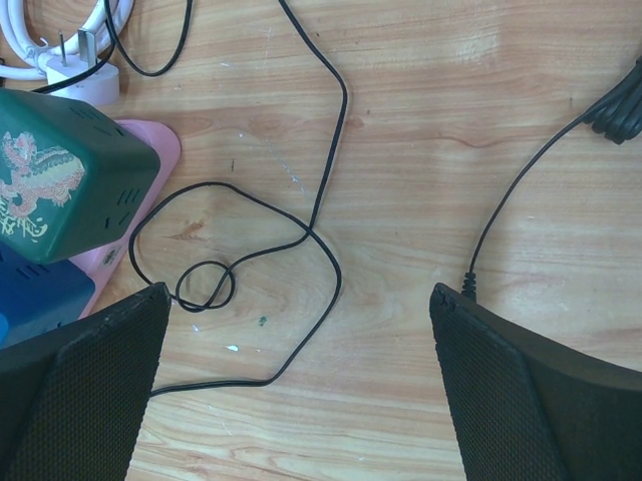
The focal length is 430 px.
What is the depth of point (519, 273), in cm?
19.9
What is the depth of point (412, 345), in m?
0.216
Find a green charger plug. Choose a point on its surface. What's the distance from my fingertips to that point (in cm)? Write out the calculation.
Where the fingertips would meet: pixel (298, 294), depth ≈ 14.9 cm
Green charger plug: pixel (52, 172), depth ≈ 16.7 cm
Ahead = object depth − fingertip depth = 16.7 − 14.9 = 1.8 cm
Right of the fingertips ≈ -9.7 cm
Down from the fingertips ≈ -4.5 cm
Straight-line distance = √(ahead² + right² + down²) = √(1.8² + (-9.7)² + (-4.5)²) = 10.8 cm
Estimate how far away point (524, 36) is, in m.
0.193
